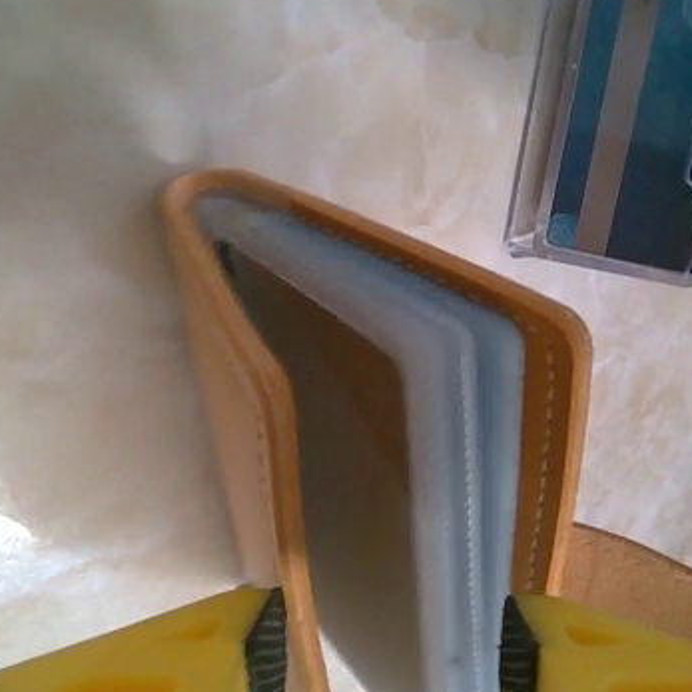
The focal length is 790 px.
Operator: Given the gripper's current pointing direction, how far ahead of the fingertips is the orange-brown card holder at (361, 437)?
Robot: 18 mm
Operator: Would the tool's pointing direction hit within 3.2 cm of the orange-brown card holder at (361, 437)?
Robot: Yep
